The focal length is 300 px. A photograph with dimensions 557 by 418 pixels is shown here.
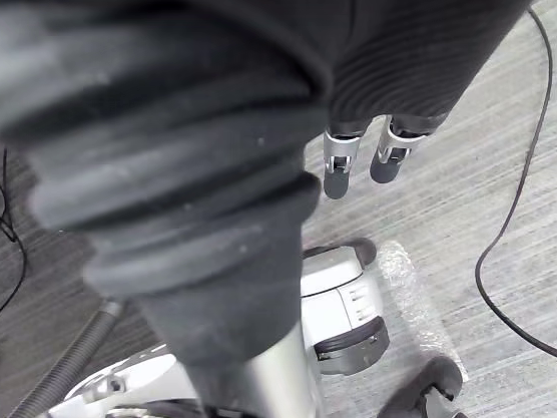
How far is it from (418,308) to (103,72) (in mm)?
680

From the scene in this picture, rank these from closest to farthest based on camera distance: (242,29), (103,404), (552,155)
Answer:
1. (242,29)
2. (103,404)
3. (552,155)

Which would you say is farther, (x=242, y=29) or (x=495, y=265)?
(x=495, y=265)

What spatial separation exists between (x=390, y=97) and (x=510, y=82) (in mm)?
702

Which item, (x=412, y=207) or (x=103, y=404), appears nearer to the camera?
(x=103, y=404)

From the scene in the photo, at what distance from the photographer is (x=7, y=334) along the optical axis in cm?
74.2

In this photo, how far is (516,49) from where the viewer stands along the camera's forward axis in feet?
2.008

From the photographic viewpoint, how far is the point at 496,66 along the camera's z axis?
2.018 feet

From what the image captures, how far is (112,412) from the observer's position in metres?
0.100

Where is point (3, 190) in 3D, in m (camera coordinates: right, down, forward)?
(-0.722, -0.047, 0.770)

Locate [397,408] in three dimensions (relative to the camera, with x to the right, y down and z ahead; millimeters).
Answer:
(221, 372, 554)

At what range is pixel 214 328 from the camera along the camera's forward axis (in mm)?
61

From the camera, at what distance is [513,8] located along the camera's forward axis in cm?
7.0

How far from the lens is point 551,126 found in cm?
59.4

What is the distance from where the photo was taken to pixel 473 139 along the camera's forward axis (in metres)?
0.612

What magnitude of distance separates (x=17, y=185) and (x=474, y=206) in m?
1.072

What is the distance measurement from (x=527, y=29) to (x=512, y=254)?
1.427ft

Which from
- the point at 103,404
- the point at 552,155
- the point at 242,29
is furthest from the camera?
the point at 552,155

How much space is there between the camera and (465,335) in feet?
1.945

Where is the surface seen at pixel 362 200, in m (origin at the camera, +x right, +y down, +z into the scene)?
(0.173, -0.016, 0.634)

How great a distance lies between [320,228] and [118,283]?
23.70 inches

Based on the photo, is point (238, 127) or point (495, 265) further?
point (495, 265)

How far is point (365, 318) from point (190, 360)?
20.7cm
